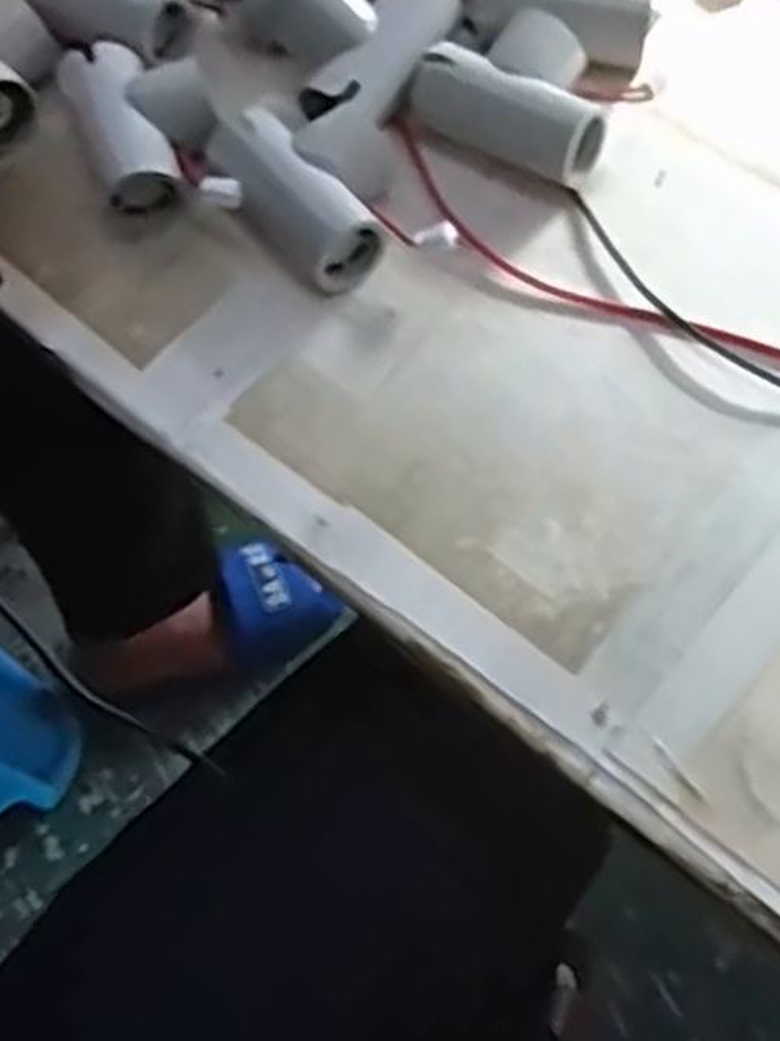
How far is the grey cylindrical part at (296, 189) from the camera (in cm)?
45.0
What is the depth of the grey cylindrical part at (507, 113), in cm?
47.1
